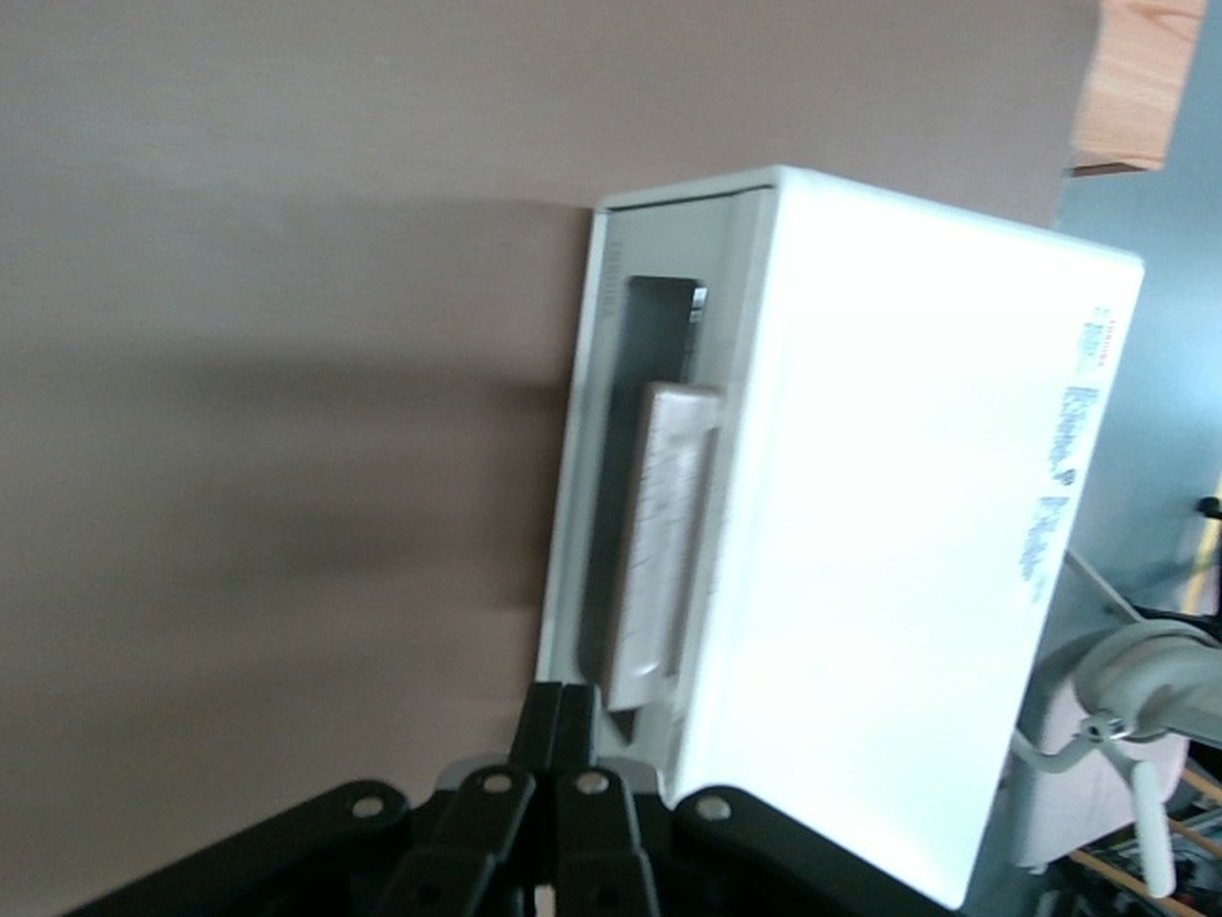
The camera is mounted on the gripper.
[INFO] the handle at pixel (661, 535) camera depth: 29 centimetres.
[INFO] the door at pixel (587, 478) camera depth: 42 centimetres.
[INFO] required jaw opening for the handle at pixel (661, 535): 3 centimetres.
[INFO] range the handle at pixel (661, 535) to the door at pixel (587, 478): 14 centimetres.
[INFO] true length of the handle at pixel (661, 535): 14 centimetres.
